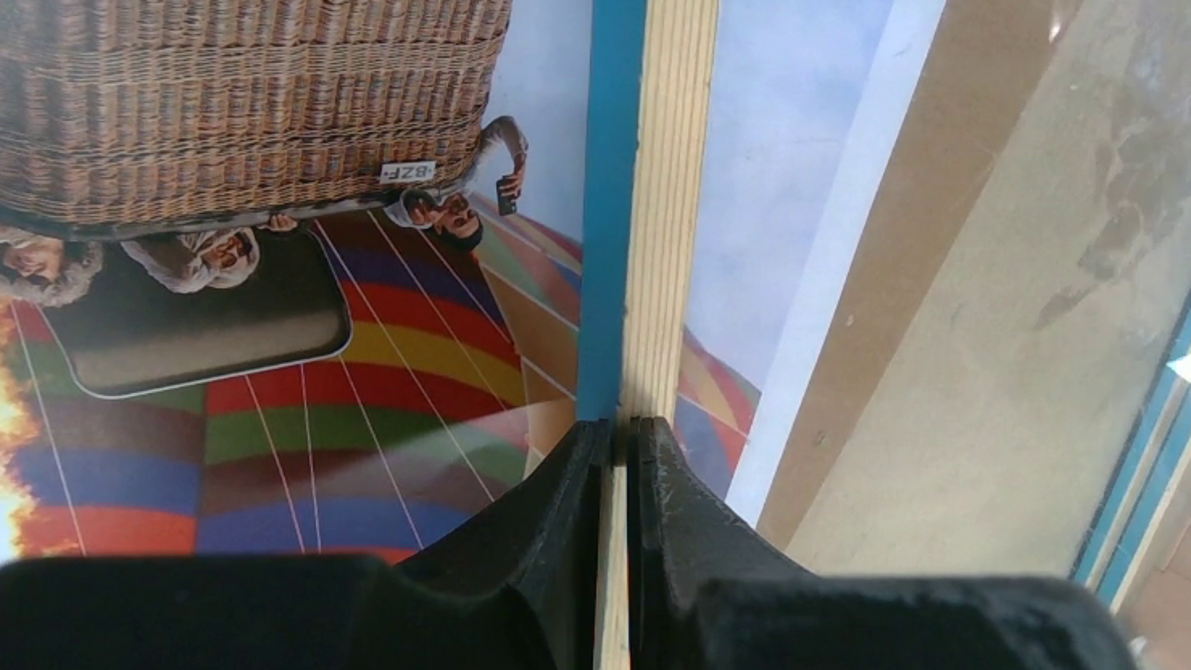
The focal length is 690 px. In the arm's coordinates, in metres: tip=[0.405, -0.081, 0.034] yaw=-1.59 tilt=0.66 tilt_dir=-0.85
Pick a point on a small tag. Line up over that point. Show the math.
Small tag: at (403, 171)
Spot straight below the gripper: (590, 399)
Offset right in the picture ≈ -0.034 m
Offset up in the picture ≈ 0.056 m
Picture right, in the arm's axes = (cos(yaw), sin(yaw)) = (cos(-1.59), sin(-1.59)) = (-0.019, -1.000)
Picture up, in the arm's axes = (-sin(yaw), cos(yaw)) = (1.000, -0.019)
Move = offset right × picture right + offset up × picture up = -0.034 × (-0.019, -1.000) + 0.056 × (1.000, -0.019) = (0.057, 0.033) m
New position = tip + move = (0.405, -0.081) + (0.057, 0.033) = (0.462, -0.048) m
Distance to move = √(0.057² + 0.033²) = 0.066 m
Already lined up (within 0.02 m)? 0.066 ≥ 0.02, so no
